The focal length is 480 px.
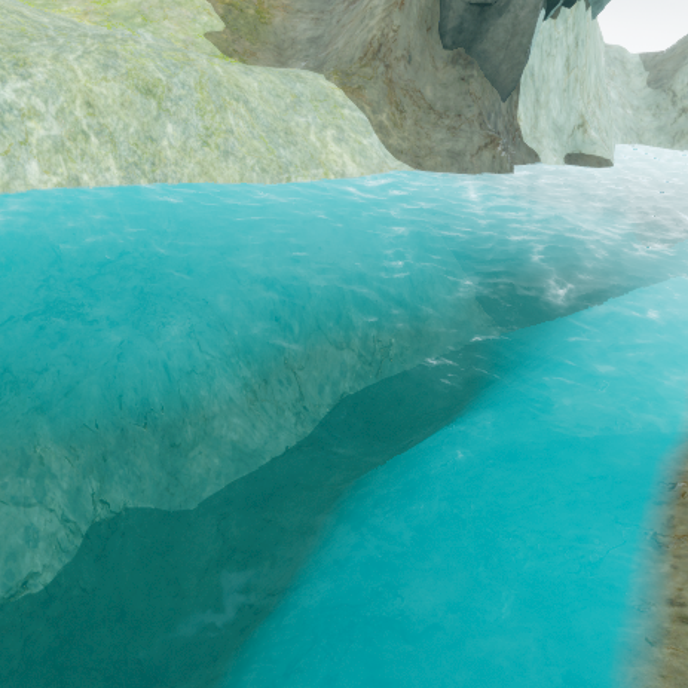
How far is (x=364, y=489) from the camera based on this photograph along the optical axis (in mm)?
10347

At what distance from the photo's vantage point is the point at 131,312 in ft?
42.3

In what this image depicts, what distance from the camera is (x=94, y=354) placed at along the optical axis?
38.4 ft

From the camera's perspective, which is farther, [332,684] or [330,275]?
[330,275]

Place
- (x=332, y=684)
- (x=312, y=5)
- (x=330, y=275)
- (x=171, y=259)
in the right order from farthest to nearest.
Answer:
1. (x=312, y=5)
2. (x=330, y=275)
3. (x=171, y=259)
4. (x=332, y=684)

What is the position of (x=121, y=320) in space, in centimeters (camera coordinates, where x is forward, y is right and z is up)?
(1255, -618, 65)

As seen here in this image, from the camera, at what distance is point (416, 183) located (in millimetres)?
23043

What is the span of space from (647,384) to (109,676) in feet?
43.8

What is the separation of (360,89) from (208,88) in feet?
29.2

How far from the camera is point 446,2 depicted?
25.3 metres

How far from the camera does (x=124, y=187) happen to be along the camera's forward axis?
15287mm

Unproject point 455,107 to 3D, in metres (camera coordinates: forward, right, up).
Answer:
(25.61, 5.54, 12.08)

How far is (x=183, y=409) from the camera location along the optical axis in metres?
12.8

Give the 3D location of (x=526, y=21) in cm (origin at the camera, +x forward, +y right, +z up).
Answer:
(2510, 881, 1583)

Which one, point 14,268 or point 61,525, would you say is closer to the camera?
point 61,525

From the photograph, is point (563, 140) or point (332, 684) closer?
point (332, 684)

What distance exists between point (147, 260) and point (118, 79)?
677 cm

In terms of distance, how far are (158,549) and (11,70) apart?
49.8 feet

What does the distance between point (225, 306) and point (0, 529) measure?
821cm

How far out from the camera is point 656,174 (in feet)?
147

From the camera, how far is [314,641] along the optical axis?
6.48 metres

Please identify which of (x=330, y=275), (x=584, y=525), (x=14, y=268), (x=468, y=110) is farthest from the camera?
(x=468, y=110)

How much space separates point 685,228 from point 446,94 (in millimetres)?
29976
